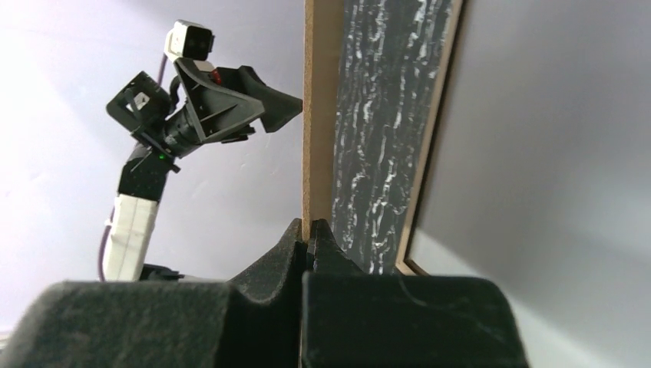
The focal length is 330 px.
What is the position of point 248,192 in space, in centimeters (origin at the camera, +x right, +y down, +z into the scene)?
(-21.4, 1.3, 91.6)

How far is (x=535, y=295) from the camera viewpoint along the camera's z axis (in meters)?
0.29

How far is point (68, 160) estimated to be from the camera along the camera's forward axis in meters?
0.77

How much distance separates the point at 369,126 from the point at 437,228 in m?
0.28

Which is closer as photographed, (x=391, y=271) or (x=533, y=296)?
(x=533, y=296)

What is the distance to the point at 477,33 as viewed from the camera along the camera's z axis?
0.37m

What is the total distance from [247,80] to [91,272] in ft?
2.38

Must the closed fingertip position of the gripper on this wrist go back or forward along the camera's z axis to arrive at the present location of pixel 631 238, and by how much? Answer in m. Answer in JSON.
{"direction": "forward", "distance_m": 0.080}

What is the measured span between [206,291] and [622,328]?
1.013ft

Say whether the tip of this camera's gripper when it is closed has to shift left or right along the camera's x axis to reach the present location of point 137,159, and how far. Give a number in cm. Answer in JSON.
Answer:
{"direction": "left", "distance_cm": 24.6}

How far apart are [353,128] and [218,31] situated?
0.41 m

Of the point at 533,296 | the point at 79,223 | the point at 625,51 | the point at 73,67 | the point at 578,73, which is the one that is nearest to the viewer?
the point at 625,51

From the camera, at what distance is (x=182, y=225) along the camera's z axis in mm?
887

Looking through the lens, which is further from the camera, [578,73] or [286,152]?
[286,152]

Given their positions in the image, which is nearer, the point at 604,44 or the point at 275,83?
the point at 604,44

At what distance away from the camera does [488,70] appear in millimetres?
354

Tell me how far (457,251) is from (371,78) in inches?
14.99

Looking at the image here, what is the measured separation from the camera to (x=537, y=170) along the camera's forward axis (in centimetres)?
29.8

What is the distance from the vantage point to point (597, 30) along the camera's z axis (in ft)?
0.84

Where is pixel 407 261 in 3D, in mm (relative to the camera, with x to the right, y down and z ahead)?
(115, 104, 471)

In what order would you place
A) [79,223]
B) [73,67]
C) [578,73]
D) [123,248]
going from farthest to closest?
[79,223]
[73,67]
[123,248]
[578,73]

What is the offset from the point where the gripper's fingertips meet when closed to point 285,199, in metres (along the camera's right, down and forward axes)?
(-0.107, 0.017, 0.802)

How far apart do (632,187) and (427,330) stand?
11.30 inches

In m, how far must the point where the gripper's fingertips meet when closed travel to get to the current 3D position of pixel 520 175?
0.26

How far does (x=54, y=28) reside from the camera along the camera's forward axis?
70.3cm

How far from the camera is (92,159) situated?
782 millimetres

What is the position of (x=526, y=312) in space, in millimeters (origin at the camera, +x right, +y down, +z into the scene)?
(182, 114, 300)
